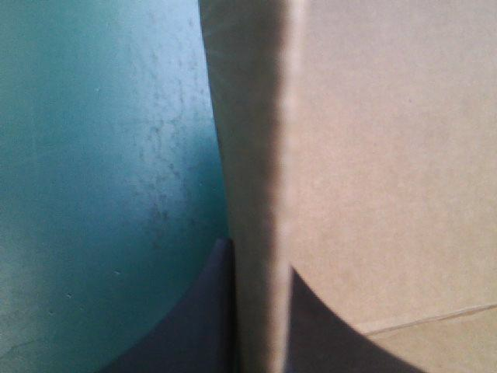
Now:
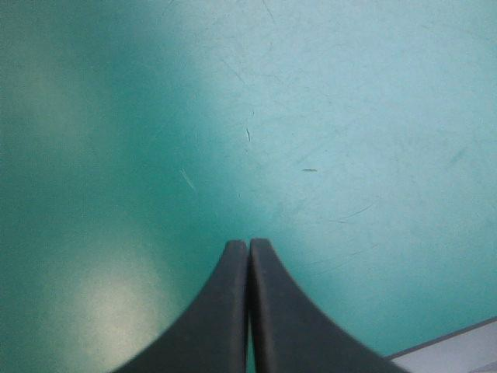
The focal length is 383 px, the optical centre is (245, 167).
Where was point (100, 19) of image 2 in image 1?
out of view
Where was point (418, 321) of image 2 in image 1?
out of view
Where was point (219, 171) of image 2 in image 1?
out of view
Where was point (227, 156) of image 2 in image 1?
out of view
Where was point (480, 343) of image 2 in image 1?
out of view
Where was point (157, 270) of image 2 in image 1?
out of view
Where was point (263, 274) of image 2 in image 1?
on the gripper
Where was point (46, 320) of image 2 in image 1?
out of view
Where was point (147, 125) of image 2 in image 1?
out of view
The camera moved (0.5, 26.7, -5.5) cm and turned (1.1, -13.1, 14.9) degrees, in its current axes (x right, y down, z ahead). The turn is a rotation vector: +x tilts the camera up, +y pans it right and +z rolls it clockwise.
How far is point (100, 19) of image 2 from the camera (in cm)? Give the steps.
In image 1: out of view, so can't triangulate
Depth by eye ≈ 30.2 cm
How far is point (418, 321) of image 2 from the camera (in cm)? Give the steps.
In image 1: out of view, so can't triangulate
Depth by eye ≈ 24.5 cm
